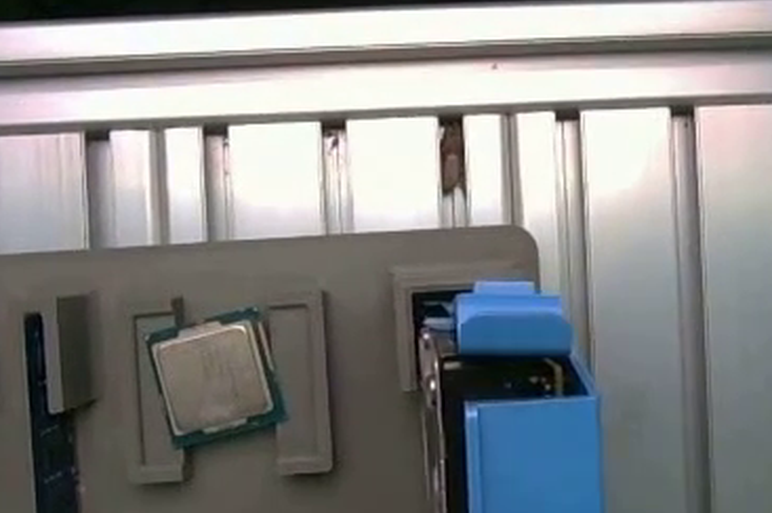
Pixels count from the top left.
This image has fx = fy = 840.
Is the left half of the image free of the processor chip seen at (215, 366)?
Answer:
No.
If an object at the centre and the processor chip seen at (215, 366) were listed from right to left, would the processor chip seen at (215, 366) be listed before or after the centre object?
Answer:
After.
